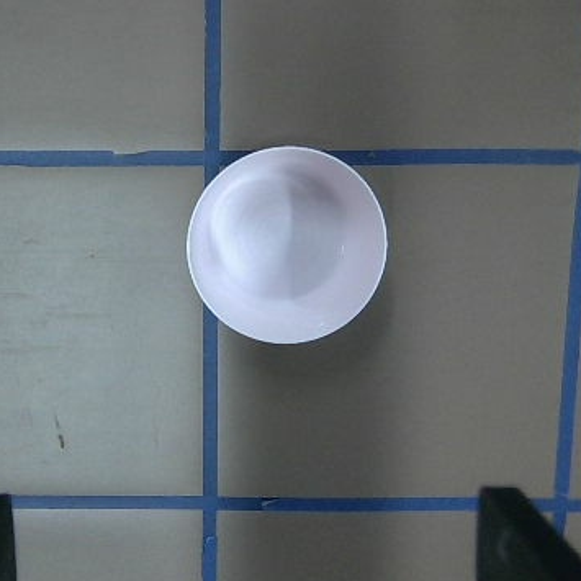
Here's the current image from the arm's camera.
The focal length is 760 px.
How far the fingers are from the pale pink bowl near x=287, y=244? Give it in cm.
Answer: about 33.9 cm
